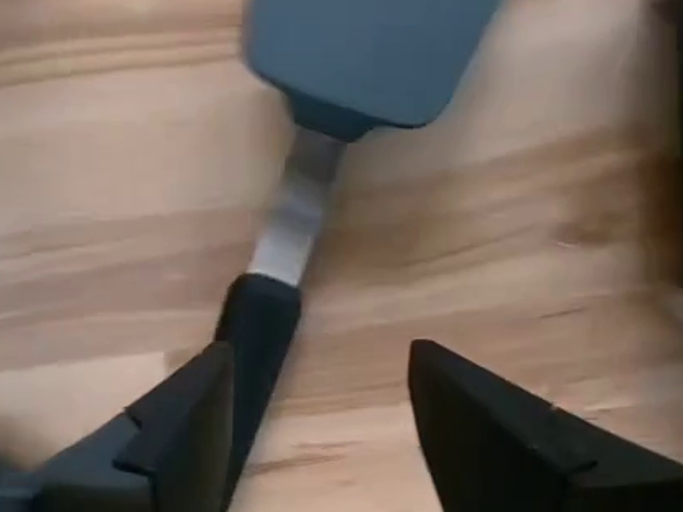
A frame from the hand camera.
find the forward offset of the black utensil handle at x=262, y=302 from the fingertips along the gripper's axis
Answer in inches.
2.7
Is the gripper to the left of the black utensil handle at x=262, y=302 in the image?
nope
